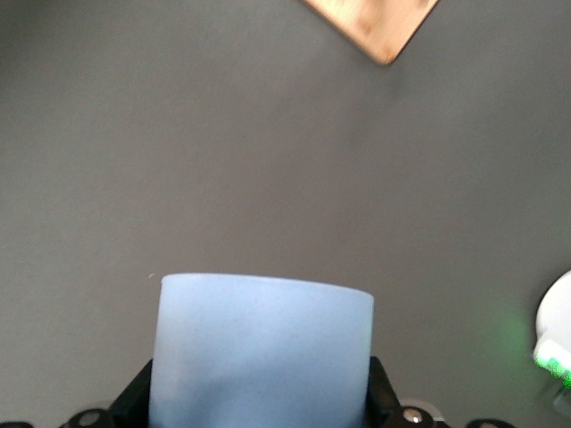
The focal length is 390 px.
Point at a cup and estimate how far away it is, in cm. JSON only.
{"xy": [262, 358], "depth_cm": 10.3}
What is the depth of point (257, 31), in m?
0.468
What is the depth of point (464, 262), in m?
0.532
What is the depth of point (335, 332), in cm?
11.0
